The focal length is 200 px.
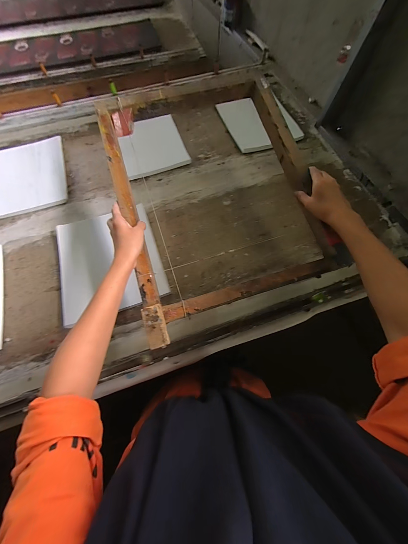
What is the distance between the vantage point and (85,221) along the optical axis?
564 millimetres

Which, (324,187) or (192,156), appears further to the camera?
(192,156)

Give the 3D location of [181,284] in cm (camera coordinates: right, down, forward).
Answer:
(-5.5, 3.0, 49.6)

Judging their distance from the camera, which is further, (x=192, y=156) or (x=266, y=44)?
(x=266, y=44)

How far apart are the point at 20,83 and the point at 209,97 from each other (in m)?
0.984

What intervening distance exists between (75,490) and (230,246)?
18.61 inches

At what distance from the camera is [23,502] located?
6.68 inches

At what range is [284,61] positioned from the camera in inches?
44.99

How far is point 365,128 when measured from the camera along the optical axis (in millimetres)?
892

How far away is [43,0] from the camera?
1.183 m

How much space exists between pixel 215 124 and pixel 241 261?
1.715ft

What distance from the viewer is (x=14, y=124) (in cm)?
69.4

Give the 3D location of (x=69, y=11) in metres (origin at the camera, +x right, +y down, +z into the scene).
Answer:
(-0.779, -1.507, 1.185)

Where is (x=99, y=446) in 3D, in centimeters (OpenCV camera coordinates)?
(-12.4, 20.7, 24.3)

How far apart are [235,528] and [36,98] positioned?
142.9 cm

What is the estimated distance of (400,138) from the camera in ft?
2.597

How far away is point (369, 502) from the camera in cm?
14.5

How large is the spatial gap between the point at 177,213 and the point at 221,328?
33.7 centimetres

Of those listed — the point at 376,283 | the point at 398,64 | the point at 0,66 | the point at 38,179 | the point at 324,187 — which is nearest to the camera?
the point at 376,283

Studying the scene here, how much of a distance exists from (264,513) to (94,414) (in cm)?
21.8

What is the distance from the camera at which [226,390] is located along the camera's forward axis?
0.308 m

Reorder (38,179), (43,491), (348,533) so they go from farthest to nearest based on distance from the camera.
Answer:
(38,179) → (43,491) → (348,533)

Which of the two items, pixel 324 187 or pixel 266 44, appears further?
pixel 266 44
